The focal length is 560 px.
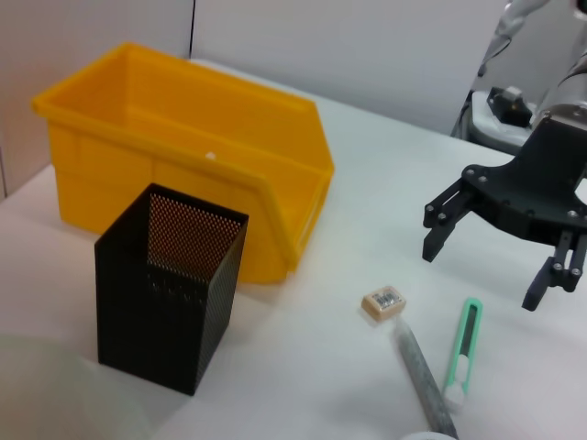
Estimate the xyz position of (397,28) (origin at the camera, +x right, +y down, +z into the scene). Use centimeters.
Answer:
(14.9, -26.2, 75.9)

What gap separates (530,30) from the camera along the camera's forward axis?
233.7cm

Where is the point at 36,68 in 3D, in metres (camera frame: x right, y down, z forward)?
(-0.217, -0.134, 0.489)

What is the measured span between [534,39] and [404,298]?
87.77 inches

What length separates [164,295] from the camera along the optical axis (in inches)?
13.04

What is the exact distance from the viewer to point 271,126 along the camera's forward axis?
51.6 centimetres

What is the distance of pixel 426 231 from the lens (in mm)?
590

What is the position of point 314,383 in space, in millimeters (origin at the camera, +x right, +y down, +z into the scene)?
(20, 119, 412)

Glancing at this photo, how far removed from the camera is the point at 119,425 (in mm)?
313

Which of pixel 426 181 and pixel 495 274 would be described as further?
pixel 426 181

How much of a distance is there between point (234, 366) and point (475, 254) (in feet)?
0.96

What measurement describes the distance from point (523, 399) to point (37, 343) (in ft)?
1.16

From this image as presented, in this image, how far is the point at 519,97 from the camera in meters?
2.08

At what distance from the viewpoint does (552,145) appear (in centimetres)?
35.9

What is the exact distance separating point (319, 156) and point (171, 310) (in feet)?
0.79

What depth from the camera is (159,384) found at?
38.7 centimetres

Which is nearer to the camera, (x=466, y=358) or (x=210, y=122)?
(x=466, y=358)

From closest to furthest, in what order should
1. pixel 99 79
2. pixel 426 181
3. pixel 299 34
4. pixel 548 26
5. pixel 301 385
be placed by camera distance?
pixel 301 385 → pixel 99 79 → pixel 426 181 → pixel 299 34 → pixel 548 26

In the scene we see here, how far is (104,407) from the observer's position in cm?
31.9

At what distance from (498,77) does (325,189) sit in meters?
2.23

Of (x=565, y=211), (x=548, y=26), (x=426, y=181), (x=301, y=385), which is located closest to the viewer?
(x=565, y=211)

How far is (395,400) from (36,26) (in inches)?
16.43

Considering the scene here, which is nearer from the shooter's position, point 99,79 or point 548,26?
point 99,79
